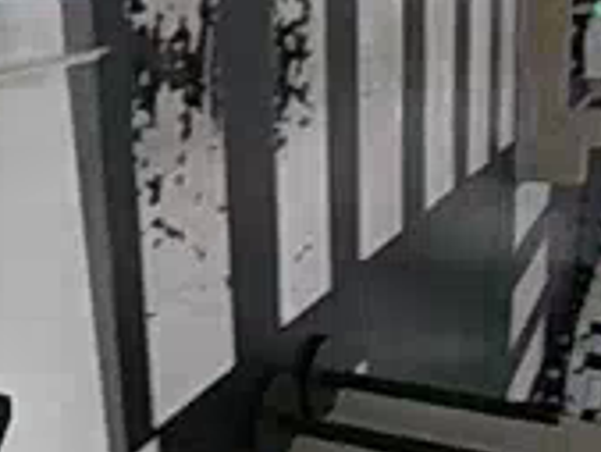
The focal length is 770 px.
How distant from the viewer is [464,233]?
492.7 cm

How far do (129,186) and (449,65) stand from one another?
2.88 meters

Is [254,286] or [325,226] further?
[325,226]

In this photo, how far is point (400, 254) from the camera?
3.77m

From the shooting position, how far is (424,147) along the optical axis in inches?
158.43

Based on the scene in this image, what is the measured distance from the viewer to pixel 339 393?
329.0cm

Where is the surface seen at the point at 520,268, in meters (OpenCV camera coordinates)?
(1.980, 0.374, 6.966)

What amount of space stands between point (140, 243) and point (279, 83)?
0.83m

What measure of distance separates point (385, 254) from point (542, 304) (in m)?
5.29

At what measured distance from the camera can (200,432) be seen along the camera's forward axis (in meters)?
2.27

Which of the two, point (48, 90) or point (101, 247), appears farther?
point (101, 247)

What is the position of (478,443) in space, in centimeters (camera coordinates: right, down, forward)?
(67.3, 81.6, 297.5)

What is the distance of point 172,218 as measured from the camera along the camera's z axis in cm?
203.4

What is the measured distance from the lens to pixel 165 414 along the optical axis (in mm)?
2099

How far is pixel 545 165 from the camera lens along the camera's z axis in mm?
6275

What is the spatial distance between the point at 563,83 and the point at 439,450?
5057mm

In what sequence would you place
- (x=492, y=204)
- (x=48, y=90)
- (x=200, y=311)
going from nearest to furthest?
(x=48, y=90) < (x=200, y=311) < (x=492, y=204)

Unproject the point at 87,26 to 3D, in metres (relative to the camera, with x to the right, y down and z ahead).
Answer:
(-0.461, -0.433, 1.643)

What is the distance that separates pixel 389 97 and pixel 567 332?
22.381 ft

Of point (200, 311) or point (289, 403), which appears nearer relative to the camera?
point (200, 311)

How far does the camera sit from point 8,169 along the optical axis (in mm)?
535

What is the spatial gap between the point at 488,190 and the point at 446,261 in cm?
114.1

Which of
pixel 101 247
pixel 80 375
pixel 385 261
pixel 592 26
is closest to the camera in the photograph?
pixel 80 375
